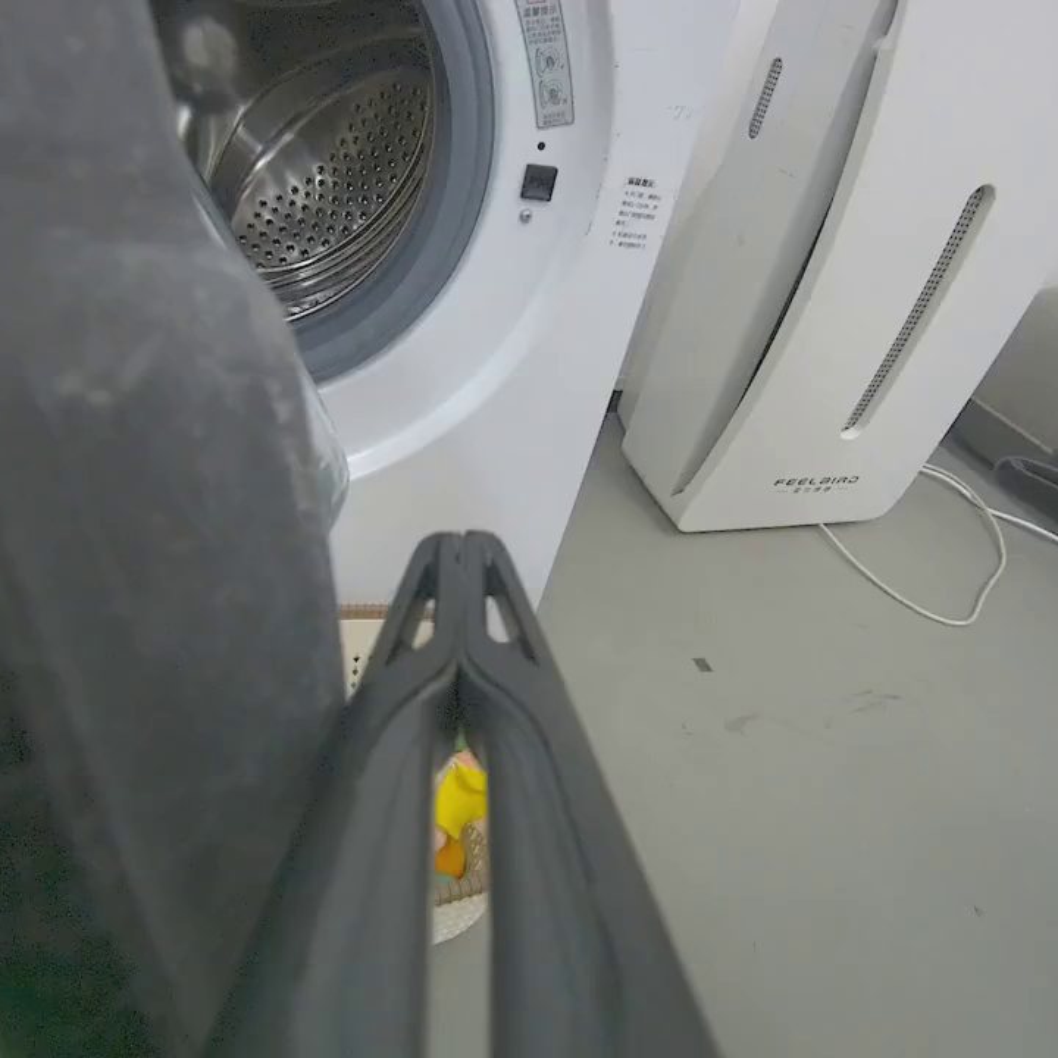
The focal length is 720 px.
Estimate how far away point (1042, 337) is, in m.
1.208
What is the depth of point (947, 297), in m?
0.814
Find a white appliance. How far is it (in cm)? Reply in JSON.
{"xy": [929, 130], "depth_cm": 67.2}
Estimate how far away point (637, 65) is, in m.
0.430
